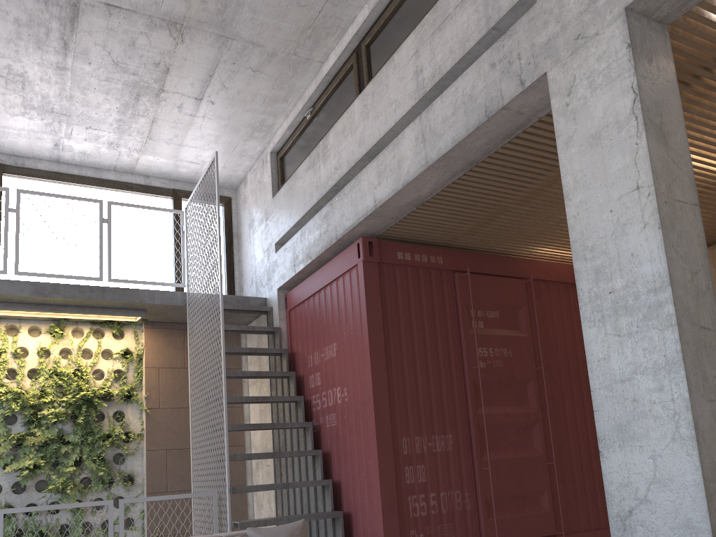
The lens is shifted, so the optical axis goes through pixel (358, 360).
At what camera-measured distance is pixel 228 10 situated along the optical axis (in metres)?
5.35

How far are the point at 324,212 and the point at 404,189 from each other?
1.42 meters

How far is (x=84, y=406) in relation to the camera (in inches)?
278

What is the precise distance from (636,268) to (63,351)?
21.8ft

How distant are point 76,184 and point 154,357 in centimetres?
241

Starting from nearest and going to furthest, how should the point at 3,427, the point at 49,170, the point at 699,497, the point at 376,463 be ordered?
the point at 699,497 → the point at 376,463 → the point at 3,427 → the point at 49,170

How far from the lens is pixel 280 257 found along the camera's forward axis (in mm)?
7121

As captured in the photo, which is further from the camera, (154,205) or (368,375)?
(154,205)

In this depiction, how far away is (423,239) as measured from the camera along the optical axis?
5.95 meters

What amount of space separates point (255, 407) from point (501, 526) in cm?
350

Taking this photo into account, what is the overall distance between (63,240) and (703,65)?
6.86 metres

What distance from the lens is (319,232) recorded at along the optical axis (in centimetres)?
616

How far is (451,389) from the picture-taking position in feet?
19.0

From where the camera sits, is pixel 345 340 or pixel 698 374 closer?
pixel 698 374

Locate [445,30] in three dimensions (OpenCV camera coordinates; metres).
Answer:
(0.62, -2.33, 4.33)

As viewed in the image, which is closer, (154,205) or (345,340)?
(345,340)

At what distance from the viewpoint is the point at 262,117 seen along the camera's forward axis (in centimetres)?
700

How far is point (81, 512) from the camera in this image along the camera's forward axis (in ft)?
23.0

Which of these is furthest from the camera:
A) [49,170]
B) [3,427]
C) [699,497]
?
[49,170]

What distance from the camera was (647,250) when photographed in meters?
2.88

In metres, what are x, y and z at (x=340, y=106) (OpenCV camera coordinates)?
(-0.17, -2.50, 6.02)

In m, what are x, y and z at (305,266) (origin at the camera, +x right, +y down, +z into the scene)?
(-0.55, -1.00, 6.47)

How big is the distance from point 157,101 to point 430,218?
3.34m
